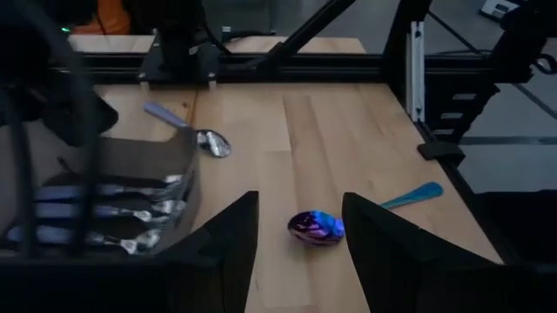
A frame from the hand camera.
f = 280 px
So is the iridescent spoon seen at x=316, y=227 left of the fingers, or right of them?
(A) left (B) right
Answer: B
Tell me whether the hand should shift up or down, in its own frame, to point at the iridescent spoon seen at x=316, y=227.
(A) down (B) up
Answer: A
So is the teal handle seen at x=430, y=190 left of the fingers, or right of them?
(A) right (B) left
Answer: A
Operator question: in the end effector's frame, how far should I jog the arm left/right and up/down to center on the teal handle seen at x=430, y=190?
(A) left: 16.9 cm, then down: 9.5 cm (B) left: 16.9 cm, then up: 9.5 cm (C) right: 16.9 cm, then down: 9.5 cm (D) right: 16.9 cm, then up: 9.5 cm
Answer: C
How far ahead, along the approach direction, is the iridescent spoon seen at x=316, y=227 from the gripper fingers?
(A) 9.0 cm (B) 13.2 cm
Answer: B
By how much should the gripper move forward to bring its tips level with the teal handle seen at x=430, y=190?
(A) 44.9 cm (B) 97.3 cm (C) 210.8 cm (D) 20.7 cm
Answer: D
